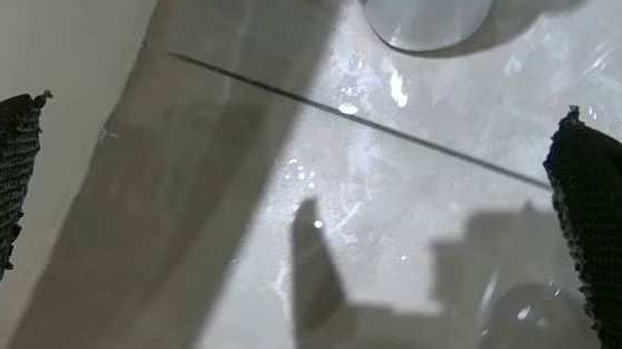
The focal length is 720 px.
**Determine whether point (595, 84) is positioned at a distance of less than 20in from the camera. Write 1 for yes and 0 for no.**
1

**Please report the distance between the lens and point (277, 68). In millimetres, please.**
351mm

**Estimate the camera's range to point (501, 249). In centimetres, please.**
33.5cm

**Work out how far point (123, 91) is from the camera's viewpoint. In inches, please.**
14.1in

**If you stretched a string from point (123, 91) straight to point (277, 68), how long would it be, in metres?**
0.080m

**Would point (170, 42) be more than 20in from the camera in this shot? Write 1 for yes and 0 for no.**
0

